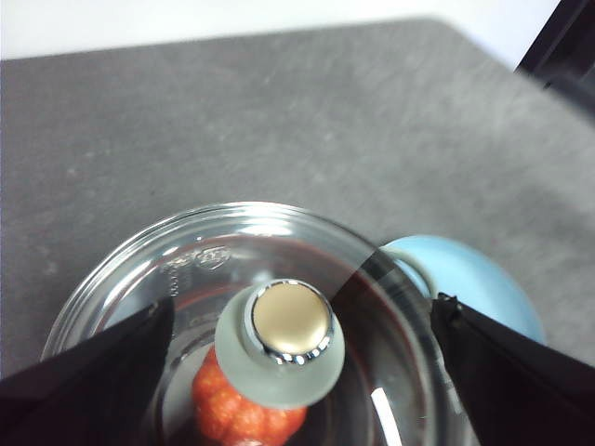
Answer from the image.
distance camera the knob at (281, 343)
A) 0.043 meters B) 0.202 meters C) 0.093 meters
B)
distance camera the point at (544, 375)
A) 0.361 meters B) 0.082 meters C) 0.172 meters
B)
distance camera the point at (217, 25)
A) 0.366 meters B) 1.335 meters C) 0.699 meters D) 2.551 meters
C)
distance camera the point at (462, 156)
A) 0.176 meters B) 0.658 meters C) 0.341 meters
B)
